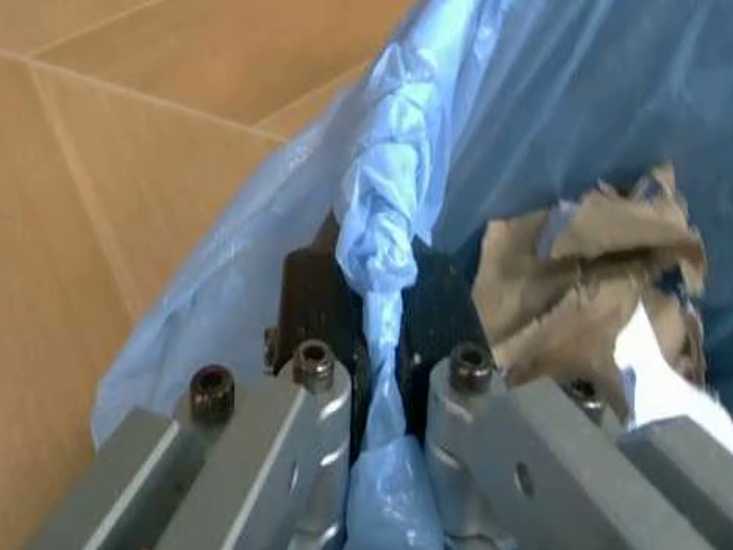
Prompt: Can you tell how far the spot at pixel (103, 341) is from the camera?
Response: Approximately 33.4 cm

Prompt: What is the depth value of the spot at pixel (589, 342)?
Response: Approximately 20.9 cm

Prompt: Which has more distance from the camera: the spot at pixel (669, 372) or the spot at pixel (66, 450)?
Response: The spot at pixel (66, 450)

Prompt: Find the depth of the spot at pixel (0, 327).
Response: Approximately 32.2 cm

